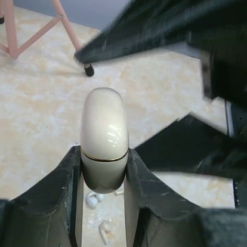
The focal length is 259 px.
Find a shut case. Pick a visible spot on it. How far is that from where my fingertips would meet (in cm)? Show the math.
Where the fingertips would meet: at (103, 156), depth: about 14.9 cm
Shut case: at (103, 143), depth: about 11.2 cm
Forward = object depth - fingertip depth = 11.2 - 14.9 = -3.7 cm
Right of the fingertips: about 0.0 cm
Down from the fingertips: about -1.0 cm
Straight-line distance = sqrt(forward^2 + right^2 + down^2) = sqrt((-3.7)^2 + 0.0^2 + (-1.0)^2) = 3.8 cm
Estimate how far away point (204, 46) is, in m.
0.170
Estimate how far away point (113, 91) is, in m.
0.136
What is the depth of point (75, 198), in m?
0.101
